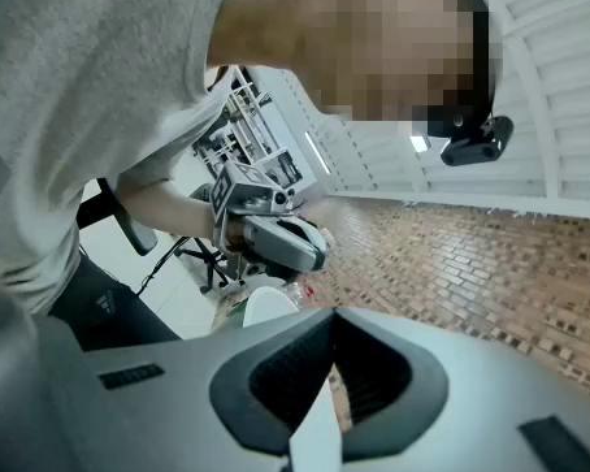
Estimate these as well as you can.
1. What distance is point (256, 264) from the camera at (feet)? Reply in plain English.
The range from the camera to point (256, 264) is 0.9 ft.
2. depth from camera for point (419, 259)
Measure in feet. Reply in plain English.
Along the camera's viewing axis, point (419, 259) is 4.5 ft out.
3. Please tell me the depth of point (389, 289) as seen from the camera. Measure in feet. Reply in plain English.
The camera is separated from point (389, 289) by 4.3 ft.
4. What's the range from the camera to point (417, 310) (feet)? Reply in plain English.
The camera sees point (417, 310) at a depth of 3.4 ft.
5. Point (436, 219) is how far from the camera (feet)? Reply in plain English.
The distance between the lens and point (436, 219) is 5.3 ft.
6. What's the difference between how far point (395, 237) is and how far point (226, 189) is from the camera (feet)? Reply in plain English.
The distance from the camera to point (395, 237) exceeds that to point (226, 189) by 5.1 ft.
